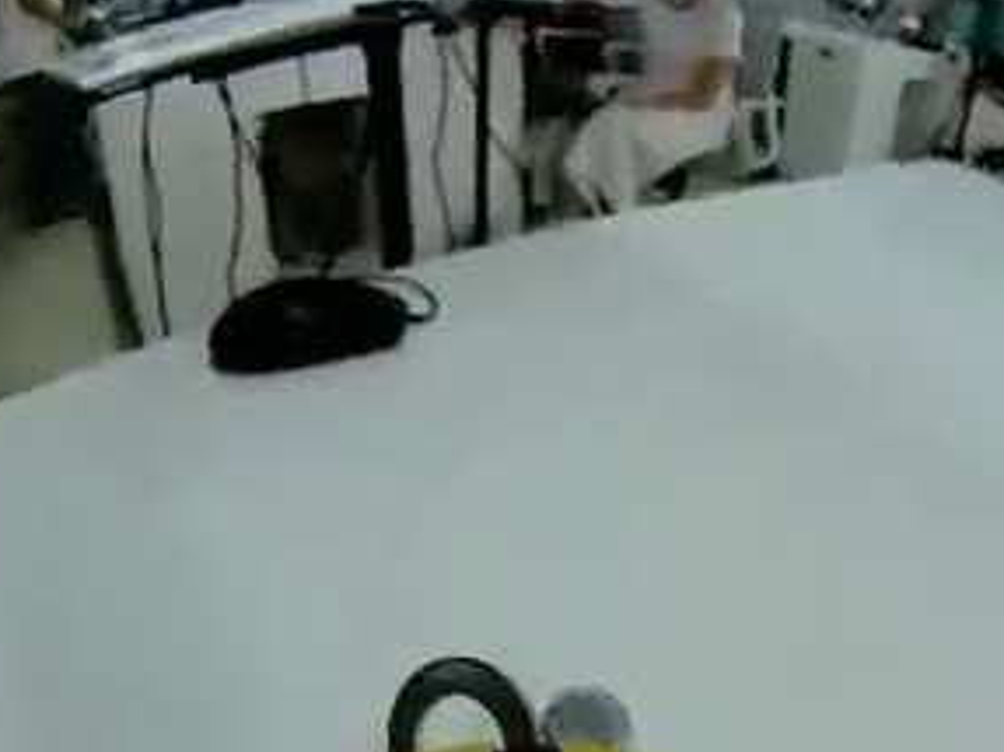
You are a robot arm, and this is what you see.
[request] From the image, estimate how long the black mouse really is. Use millimeters.
[reply] Estimated 112 millimeters.
[request] What depth does the camera see the black mouse at? Use millimeters.
[reply] Close to 393 millimeters.
